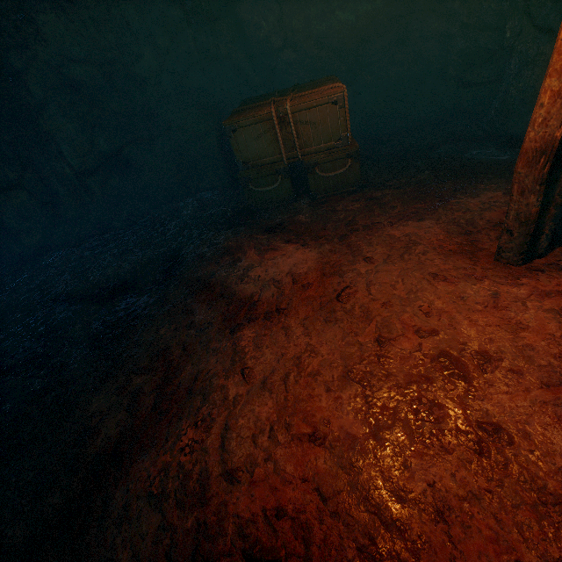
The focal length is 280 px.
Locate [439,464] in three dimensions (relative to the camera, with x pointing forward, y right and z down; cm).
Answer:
(194, 109, 127)

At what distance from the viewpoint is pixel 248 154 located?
16.8ft

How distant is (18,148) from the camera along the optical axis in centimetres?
626

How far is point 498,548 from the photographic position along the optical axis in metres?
1.57

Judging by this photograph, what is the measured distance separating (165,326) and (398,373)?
9.63 ft

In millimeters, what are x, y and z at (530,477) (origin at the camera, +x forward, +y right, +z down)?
(1763, 1567, 1231)

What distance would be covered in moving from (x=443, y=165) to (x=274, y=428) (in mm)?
5391

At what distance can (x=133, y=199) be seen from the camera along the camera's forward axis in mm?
7789

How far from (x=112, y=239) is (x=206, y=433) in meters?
6.01

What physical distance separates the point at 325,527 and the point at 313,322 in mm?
1760

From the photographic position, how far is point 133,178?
7.89 meters

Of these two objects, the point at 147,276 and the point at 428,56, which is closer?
the point at 147,276

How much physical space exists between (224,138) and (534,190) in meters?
7.17

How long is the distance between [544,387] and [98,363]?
4455 mm

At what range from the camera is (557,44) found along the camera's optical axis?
1968 mm

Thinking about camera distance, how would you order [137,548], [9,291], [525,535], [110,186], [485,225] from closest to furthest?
[525,535], [137,548], [485,225], [9,291], [110,186]

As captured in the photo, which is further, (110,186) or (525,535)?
(110,186)

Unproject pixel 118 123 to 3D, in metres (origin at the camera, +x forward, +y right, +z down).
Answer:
(7.27, -4.21, -4.08)

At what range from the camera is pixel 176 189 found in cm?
759

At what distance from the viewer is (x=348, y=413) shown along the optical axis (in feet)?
7.62

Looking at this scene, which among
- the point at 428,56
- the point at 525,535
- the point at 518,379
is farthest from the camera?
the point at 428,56

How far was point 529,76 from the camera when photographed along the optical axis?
4957 millimetres

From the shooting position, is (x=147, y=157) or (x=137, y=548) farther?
(x=147, y=157)
